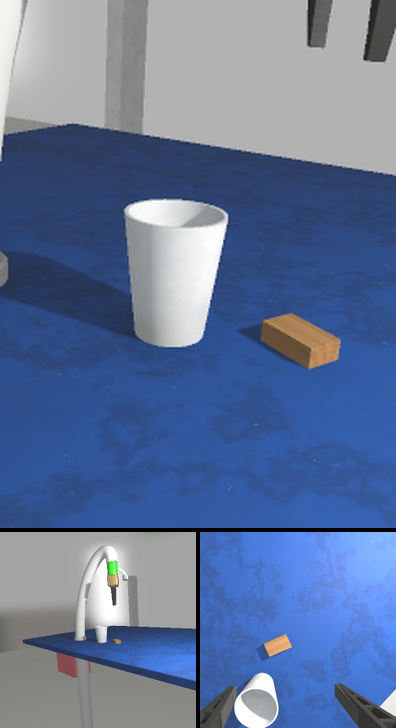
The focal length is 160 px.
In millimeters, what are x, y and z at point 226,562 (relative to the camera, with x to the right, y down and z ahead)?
(-163, -153, 339)

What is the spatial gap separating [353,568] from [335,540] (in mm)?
74

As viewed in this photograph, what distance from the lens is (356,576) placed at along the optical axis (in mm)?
381

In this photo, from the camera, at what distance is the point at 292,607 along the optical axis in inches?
14.52

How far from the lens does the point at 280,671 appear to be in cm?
38.0

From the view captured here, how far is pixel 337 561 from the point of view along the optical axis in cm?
37.2

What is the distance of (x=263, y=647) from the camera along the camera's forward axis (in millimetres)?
369

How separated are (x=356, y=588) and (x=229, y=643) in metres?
0.324

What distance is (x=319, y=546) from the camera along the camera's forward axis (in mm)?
363

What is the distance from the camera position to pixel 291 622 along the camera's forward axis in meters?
0.372

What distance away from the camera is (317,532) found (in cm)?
36.0

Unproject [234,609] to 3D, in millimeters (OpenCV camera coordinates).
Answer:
(-151, -48, 351)

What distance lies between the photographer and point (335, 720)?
0.411 meters

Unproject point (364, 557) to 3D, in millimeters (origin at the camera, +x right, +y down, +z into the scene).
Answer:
(146, -163, 379)
